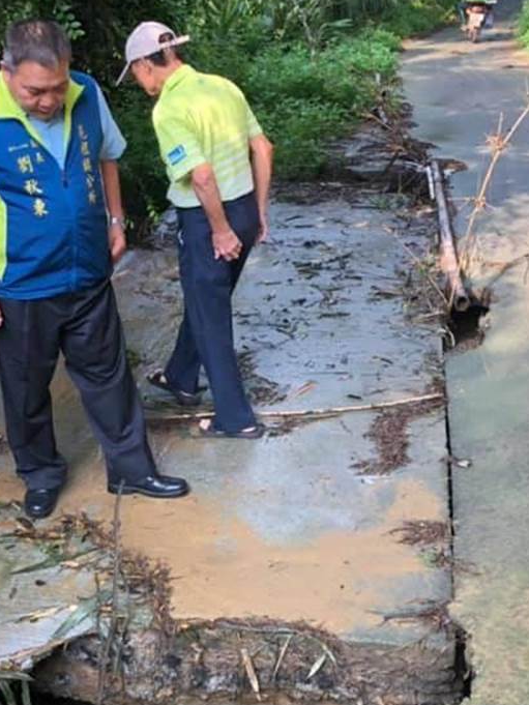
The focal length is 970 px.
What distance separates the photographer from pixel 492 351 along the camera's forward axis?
492 cm

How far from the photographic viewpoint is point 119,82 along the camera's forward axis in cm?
394

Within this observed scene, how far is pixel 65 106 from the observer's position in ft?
10.2

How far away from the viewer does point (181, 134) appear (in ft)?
11.5

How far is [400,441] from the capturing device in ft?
13.0

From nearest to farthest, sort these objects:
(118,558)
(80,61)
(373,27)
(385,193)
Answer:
(118,558)
(80,61)
(385,193)
(373,27)

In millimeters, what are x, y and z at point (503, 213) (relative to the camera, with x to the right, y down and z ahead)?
(1728, -1003, 7167)

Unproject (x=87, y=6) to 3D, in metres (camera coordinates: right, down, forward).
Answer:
(-1.12, -2.18, 6.10)

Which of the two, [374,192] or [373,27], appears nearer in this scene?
[374,192]

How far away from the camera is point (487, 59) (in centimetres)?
1733

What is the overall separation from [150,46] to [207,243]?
76 cm

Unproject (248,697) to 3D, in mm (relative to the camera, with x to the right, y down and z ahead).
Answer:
(-46, 1019, 2831)

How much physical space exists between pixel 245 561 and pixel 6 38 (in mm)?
1826

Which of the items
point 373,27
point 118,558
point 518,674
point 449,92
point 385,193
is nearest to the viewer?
point 518,674

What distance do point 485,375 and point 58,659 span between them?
258cm

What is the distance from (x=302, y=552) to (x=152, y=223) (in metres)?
4.09

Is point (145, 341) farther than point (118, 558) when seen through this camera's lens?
Yes

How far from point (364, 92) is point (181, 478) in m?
8.90

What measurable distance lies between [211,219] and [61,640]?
161 cm

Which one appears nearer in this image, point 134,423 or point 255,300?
point 134,423

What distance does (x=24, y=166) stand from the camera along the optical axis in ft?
9.95

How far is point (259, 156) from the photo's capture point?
3.83 m

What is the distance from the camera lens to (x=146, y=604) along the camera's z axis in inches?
119
